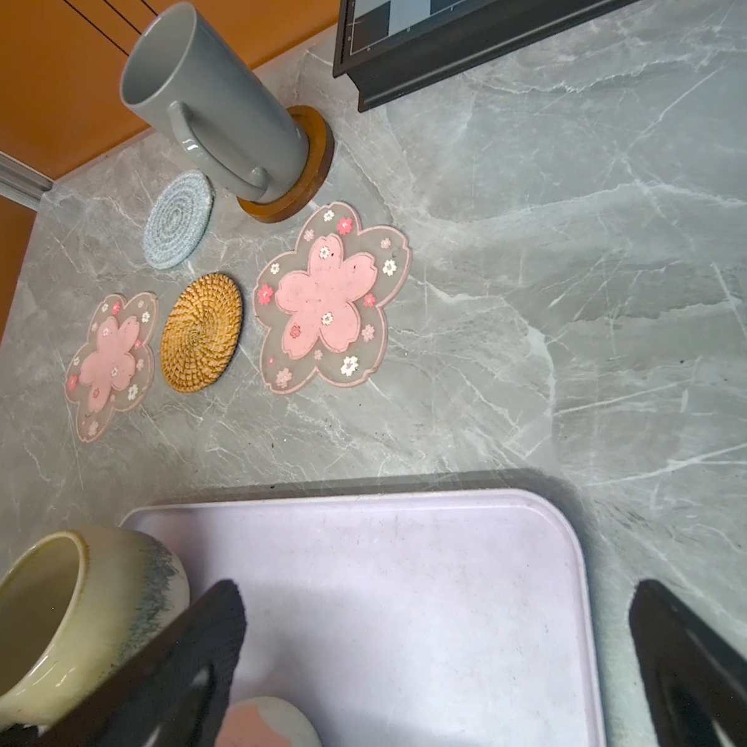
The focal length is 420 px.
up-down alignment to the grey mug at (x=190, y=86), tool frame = Up: 118 mm.
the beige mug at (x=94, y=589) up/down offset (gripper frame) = Down: 125 mm.
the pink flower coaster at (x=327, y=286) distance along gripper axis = 264 mm.
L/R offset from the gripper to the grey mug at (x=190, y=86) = Left: 169 mm.
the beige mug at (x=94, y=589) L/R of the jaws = Left.
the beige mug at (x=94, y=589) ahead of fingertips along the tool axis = 95 mm.
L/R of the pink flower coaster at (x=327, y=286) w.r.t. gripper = Left.
